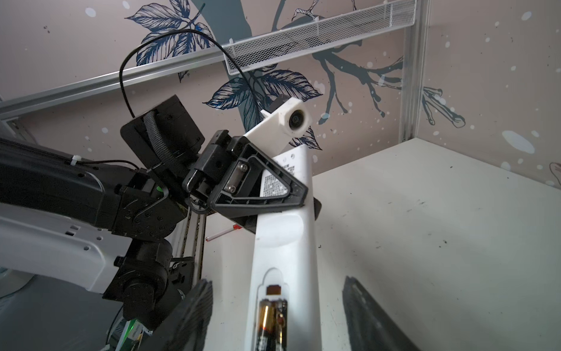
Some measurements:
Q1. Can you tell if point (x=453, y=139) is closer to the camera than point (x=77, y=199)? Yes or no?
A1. no

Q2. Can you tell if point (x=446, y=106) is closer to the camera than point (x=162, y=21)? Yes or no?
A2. no

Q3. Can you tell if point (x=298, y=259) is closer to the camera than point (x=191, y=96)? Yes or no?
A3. yes

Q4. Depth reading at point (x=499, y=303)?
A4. about 0.270 m

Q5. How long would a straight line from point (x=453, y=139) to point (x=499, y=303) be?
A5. about 0.455 m

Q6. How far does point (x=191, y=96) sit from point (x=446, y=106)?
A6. about 0.704 m

